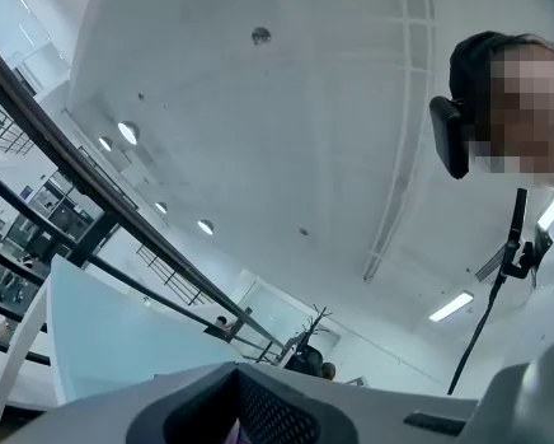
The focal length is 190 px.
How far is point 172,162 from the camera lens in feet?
14.139

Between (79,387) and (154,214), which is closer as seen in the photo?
(79,387)

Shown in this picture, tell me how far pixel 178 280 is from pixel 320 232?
4.190 m

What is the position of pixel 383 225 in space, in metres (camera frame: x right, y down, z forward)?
(1.583, 0.012, 2.825)

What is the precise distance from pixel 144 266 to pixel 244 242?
3.659 m

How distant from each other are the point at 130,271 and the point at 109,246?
112.8 centimetres

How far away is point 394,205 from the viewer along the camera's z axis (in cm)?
249.2

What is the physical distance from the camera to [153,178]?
504.8 cm

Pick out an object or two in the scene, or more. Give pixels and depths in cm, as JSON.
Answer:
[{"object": "ceiling", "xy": [252, 129], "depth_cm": 295.0}]

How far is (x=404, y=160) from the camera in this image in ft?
6.670

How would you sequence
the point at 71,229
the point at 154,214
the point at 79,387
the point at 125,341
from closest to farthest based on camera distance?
the point at 79,387 < the point at 125,341 < the point at 71,229 < the point at 154,214

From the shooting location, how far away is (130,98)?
3021mm

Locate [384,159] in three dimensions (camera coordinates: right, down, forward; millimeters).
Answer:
(1332, -798, 2348)

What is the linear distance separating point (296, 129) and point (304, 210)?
1478 millimetres

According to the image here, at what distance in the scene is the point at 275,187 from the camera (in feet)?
11.915

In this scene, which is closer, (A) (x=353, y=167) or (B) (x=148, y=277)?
(A) (x=353, y=167)

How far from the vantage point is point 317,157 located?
283.0 cm

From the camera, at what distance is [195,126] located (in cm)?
329.8
